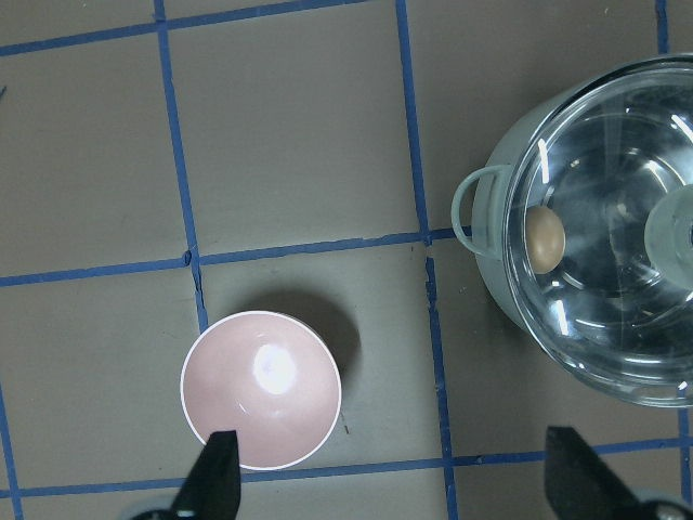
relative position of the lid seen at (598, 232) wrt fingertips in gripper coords Right by 215 millimeters, up by 50 millimeters, forward by 312 millimeters
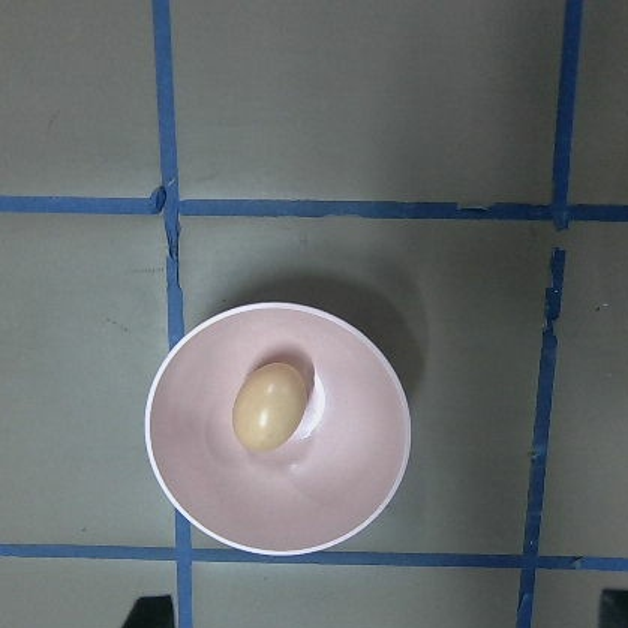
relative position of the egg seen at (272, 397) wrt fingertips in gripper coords Left by 49 millimeters, up by 6 millimeters, forward by 267 millimeters
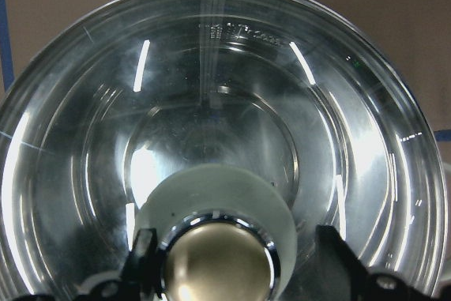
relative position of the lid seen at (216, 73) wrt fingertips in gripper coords Left by 6 millimeters, up by 73 millimeters, forward by 115 millimeters
